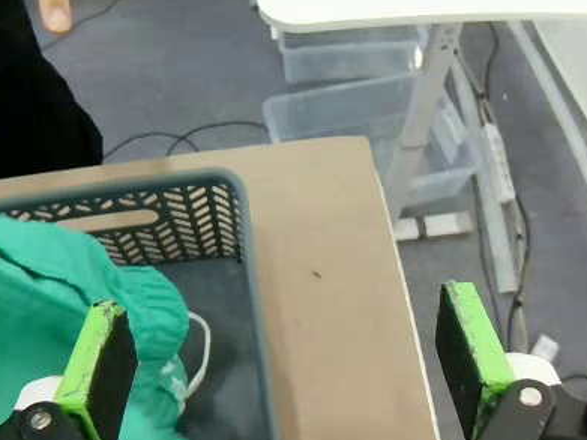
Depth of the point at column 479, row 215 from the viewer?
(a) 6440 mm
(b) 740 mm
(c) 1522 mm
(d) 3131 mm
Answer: c
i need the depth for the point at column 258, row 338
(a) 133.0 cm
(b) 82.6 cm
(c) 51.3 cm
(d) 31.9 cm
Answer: d
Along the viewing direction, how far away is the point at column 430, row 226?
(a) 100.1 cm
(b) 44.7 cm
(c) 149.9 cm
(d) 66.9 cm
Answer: c
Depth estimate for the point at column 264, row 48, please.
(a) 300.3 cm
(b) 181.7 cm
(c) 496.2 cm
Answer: b
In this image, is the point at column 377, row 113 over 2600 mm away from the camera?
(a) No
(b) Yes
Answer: a
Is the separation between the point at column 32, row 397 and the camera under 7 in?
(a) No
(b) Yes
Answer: b
